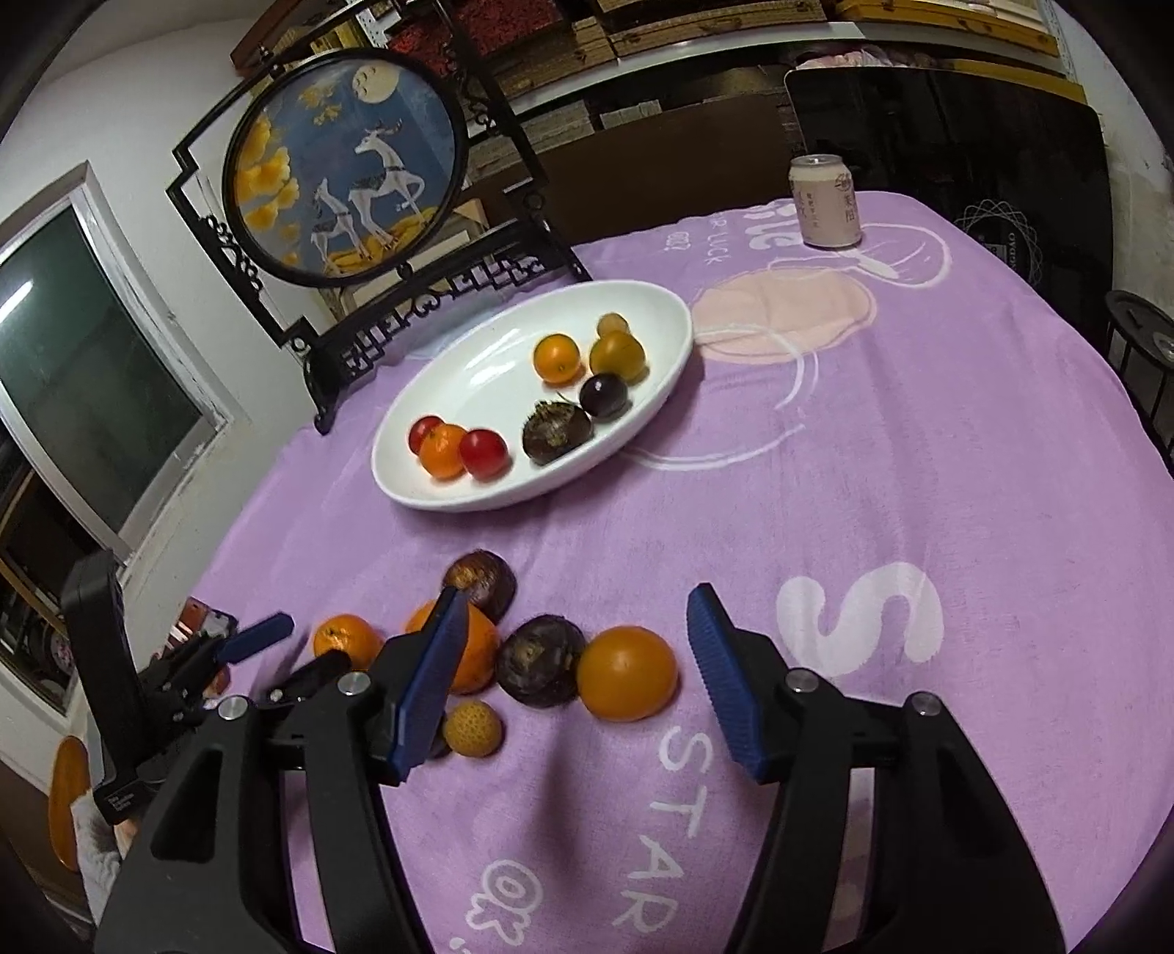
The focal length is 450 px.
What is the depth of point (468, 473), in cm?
29.9
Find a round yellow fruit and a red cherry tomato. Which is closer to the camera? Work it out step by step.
Round yellow fruit: pixel (475, 730), depth ≈ 16.1 cm
Red cherry tomato: pixel (483, 448), depth ≈ 27.1 cm
Depths: 16.1 < 27.1
Closer: round yellow fruit
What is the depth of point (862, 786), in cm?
10.3
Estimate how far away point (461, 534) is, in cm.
27.0
